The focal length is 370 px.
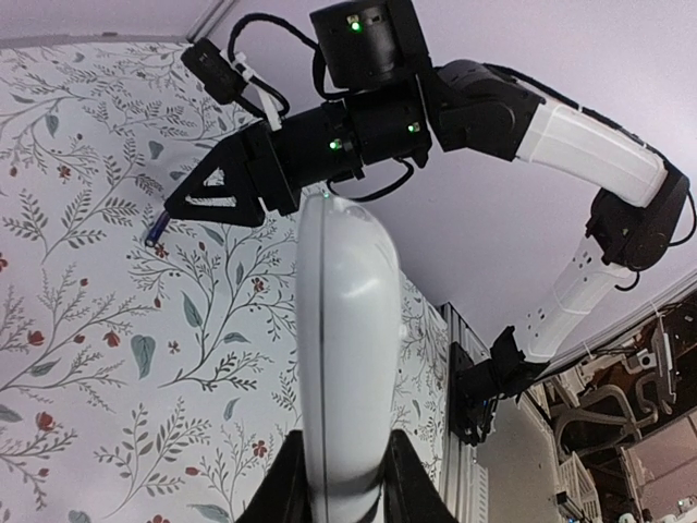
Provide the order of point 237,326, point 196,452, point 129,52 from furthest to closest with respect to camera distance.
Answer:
point 129,52 → point 237,326 → point 196,452

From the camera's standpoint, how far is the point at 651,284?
0.61 meters

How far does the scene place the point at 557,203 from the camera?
23.70 inches

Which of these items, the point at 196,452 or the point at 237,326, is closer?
the point at 196,452

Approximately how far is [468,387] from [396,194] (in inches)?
14.04

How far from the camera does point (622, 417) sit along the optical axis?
1383 mm

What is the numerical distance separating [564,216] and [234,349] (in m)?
0.61

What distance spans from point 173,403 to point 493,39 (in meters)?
0.65

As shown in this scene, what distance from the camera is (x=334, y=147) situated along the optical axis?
256 millimetres

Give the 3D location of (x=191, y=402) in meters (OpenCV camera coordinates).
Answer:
(-0.111, 0.106, 0.239)

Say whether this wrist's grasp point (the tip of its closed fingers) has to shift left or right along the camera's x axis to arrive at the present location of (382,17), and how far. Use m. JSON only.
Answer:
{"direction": "right", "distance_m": 0.024}

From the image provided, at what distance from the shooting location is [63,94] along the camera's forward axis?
280 mm

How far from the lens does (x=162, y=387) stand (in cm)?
22.9

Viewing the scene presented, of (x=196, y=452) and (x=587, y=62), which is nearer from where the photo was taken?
(x=196, y=452)

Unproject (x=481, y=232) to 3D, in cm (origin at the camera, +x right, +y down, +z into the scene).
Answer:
(25.5, -4.4, 66.3)

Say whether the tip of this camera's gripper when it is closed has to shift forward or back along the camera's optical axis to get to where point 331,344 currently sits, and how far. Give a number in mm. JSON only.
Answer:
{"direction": "back", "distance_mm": 37}

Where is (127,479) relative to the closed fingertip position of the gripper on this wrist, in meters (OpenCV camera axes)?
(-0.133, 0.084, 0.079)

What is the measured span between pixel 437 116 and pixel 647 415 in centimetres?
207.4

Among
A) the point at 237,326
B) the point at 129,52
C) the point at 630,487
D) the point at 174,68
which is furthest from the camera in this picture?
the point at 630,487

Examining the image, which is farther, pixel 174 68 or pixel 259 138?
pixel 174 68

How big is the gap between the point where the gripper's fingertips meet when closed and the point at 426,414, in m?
0.41

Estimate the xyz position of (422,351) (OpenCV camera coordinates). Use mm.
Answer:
(117, 146, 549)

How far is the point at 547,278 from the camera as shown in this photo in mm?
672

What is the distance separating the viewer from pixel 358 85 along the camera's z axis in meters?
0.23

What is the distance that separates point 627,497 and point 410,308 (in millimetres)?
3529

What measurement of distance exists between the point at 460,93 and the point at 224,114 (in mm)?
382

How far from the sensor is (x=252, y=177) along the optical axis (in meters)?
0.25
